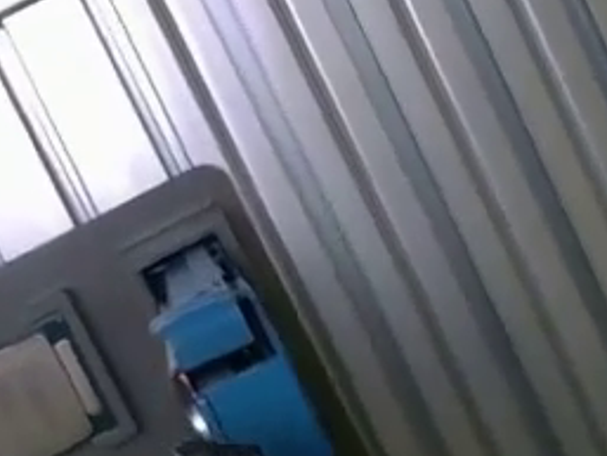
Range to the square silver CPU chip at (24, 405)?
=> 12.5 in.
Which would the camera see as farther away: the spot at pixel (508, 329) or the spot at pixel (263, 419)?
=> The spot at pixel (508, 329).
For this image, determine the depth of the spot at pixel (457, 173).
=> 14.2 in.
please estimate depth for the spot at pixel (227, 157)
=> 13.6 in.
